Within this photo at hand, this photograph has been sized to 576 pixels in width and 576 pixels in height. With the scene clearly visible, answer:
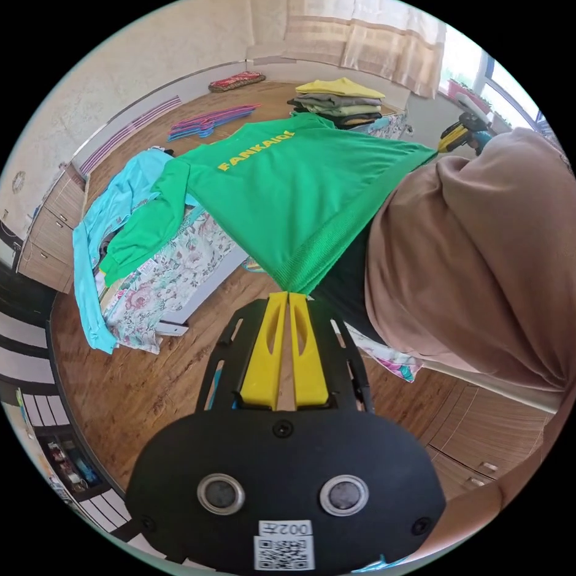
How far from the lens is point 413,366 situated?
12.54 inches

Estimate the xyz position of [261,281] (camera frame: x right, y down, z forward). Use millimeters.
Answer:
(-155, -37, 1009)

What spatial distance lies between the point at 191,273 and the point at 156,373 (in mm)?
818

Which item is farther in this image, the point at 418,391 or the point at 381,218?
the point at 418,391

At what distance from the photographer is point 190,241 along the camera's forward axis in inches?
20.07

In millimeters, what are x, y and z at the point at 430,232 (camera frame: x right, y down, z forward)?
(175, -70, 164)

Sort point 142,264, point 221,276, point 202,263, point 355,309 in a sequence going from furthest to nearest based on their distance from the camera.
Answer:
point 221,276 > point 202,263 > point 142,264 > point 355,309

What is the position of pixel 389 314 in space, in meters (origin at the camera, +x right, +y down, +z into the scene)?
(0.154, 0.040, 0.233)

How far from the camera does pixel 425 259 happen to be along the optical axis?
17.1 cm

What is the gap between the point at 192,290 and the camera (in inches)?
26.60

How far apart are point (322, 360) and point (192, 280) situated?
69.9cm

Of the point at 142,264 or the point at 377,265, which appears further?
the point at 142,264

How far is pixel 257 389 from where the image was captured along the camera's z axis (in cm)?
6.3

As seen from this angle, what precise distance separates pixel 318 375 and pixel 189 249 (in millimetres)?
602

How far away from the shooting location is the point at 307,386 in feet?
0.21

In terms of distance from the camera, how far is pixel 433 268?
0.16 m

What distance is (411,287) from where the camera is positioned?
0.19 m

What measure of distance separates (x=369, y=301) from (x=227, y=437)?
0.882 ft

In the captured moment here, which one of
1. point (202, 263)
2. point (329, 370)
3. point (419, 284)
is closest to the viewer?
point (329, 370)

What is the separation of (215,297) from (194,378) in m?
0.50

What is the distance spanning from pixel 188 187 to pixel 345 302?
19.96 inches

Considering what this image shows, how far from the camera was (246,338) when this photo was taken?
0.08 metres
